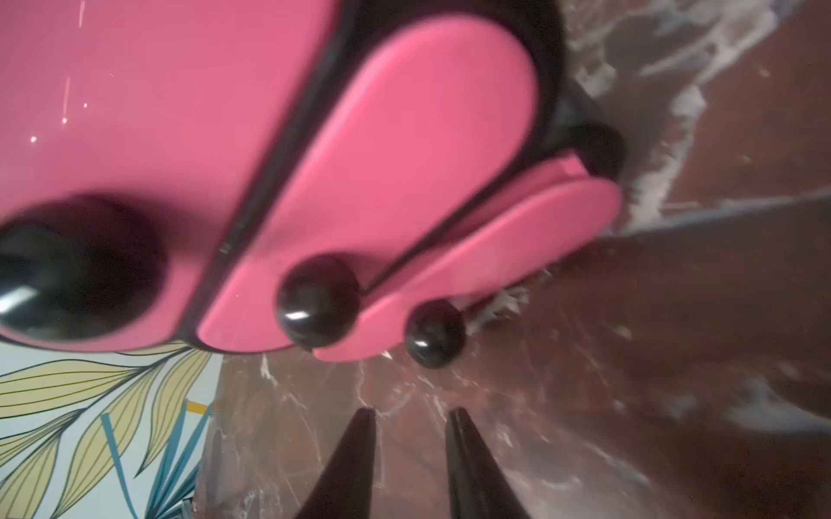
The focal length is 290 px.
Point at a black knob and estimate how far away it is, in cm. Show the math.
Pixel: (318, 294)
Edges: (299, 264), (337, 341)
Apparent size = √((337 - 299)² + (341 - 264)²) = 86 px
True size ≈ 2.7 cm
Depth = focal length × true size / apparent size = 290 × 2.7 / 86 = 9.1 cm
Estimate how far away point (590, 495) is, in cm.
11.2
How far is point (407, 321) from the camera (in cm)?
13.7
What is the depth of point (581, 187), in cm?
9.1
